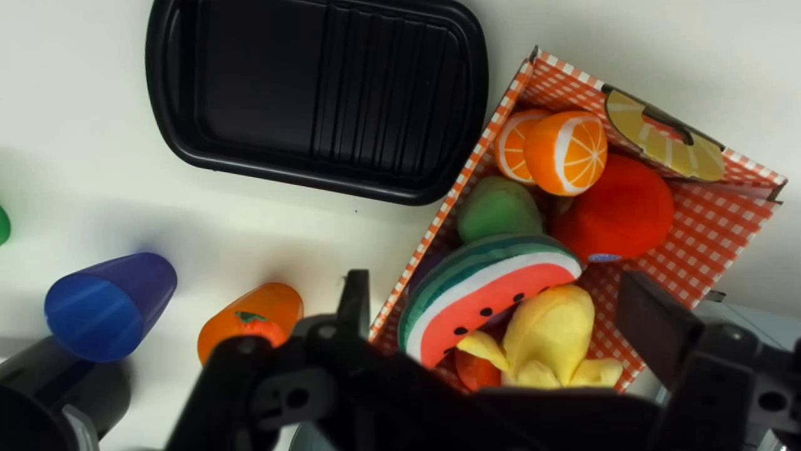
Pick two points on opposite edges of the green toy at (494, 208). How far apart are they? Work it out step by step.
Physical span ≈ 5.8 cm
Endpoints: (457, 213), (535, 203)
Apparent span = √((535 − 457)² + (213 − 203)²) = 79 px
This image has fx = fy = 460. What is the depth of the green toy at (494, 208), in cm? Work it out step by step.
Distance = focal length × physical span / apparent span = 460 × 5.8 / 79 = 33.8 cm
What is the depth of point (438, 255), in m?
0.372
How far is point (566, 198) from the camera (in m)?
0.323
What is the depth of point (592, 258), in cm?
33.3
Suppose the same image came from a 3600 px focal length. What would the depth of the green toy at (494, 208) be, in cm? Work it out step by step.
Distance = focal length × physical span / apparent span = 3600 × 5.8 / 79 = 264.3 cm
